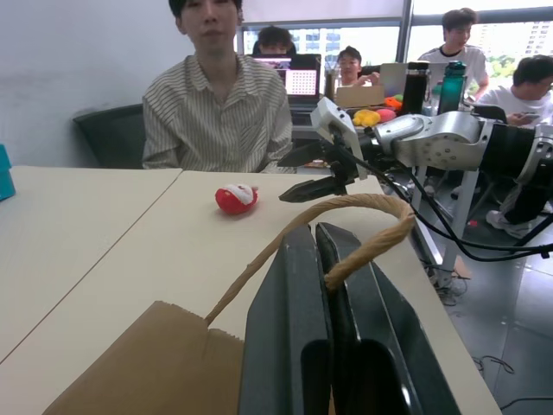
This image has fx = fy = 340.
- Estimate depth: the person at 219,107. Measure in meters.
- 0.884 meters
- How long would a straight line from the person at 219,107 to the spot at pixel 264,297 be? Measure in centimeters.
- 87.3 centimeters
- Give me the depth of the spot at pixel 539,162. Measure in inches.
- 13.4 inches
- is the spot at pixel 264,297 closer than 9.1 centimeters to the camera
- yes
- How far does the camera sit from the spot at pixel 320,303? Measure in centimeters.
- 6.2 centimeters
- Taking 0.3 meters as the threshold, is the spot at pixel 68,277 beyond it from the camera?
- yes
